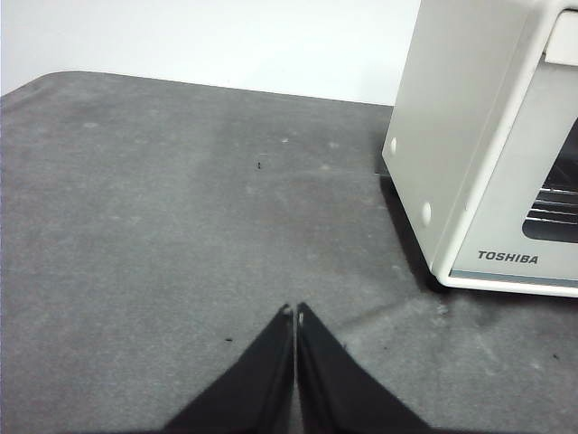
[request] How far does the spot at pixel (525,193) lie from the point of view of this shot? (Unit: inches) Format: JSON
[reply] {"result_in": 9.6}
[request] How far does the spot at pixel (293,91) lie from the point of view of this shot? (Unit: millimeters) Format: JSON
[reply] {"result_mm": 691}
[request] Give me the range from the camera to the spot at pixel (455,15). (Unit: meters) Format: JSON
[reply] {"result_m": 0.285}
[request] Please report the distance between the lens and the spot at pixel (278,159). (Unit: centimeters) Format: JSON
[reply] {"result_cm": 48.0}
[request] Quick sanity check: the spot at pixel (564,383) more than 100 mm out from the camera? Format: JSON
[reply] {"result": true}
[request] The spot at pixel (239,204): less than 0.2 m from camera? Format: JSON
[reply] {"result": false}
